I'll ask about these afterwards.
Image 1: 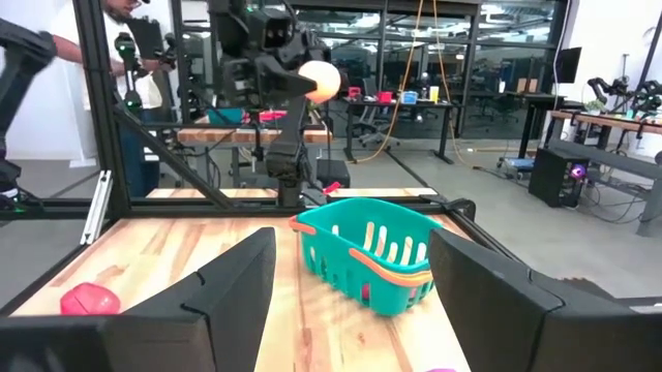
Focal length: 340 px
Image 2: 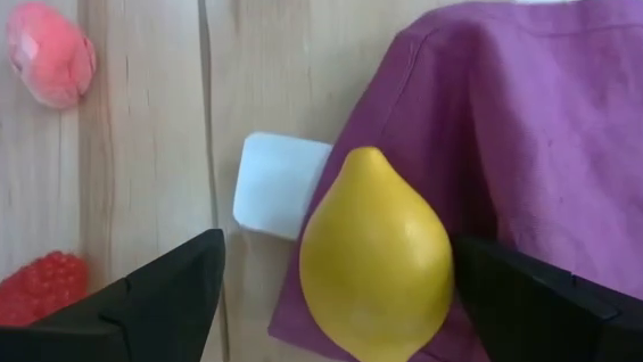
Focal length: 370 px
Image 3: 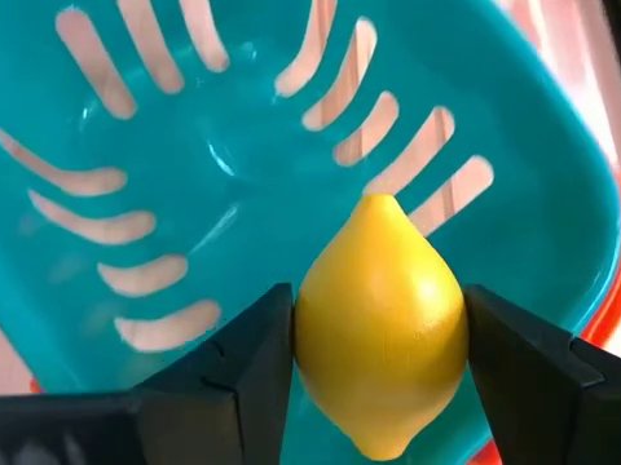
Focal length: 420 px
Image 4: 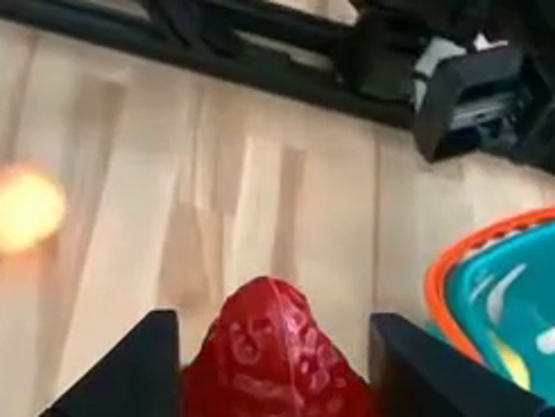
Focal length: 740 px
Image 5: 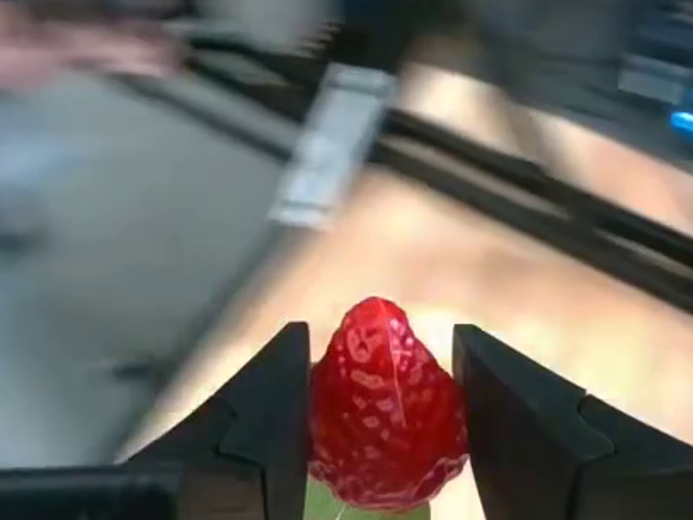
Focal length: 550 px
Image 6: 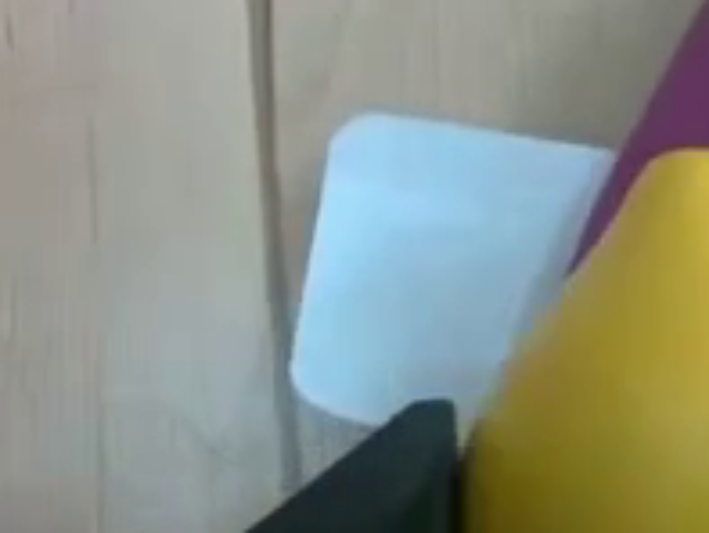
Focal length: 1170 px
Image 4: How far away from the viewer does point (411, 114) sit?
approx. 56.6 cm

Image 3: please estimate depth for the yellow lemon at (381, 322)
approx. 8.6 cm

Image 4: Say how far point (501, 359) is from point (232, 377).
approx. 35.2 cm

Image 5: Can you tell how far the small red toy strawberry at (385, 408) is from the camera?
approx. 9.3 cm

